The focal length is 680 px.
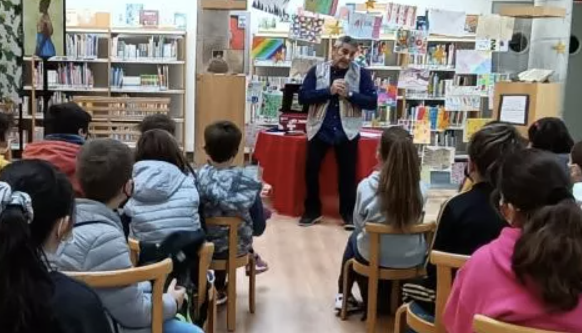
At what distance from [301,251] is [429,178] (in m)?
2.78

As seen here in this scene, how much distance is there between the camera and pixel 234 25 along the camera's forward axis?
7.82m

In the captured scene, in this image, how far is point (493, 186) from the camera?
2.51 m

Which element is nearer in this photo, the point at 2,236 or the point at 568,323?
the point at 2,236

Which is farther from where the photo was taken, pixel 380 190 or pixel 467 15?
pixel 467 15

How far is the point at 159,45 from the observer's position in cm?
836

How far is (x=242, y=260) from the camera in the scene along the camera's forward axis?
352 cm

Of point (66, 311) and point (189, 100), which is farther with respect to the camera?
point (189, 100)

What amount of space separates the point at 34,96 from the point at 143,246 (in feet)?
20.1

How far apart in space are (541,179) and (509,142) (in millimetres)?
730

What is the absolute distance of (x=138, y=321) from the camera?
221 cm

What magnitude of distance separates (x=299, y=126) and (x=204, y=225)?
2750mm

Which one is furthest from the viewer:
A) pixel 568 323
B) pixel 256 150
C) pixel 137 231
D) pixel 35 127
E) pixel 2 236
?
pixel 35 127

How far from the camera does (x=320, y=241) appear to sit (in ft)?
17.1

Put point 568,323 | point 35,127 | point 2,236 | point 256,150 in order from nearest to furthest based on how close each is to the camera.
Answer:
point 2,236 < point 568,323 < point 256,150 < point 35,127

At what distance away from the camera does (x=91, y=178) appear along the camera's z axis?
2.21 meters

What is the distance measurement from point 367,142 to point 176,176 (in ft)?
9.50

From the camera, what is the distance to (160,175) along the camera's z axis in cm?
293

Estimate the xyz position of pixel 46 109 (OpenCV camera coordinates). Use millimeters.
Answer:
(-1631, -383, 4552)

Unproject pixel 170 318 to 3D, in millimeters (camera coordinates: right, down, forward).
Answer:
(-449, 565, 2579)

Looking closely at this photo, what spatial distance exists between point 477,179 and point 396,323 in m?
0.64

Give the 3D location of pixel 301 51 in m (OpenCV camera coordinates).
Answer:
(0.13, -1.42, 8.35)

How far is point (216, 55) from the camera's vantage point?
6043 millimetres
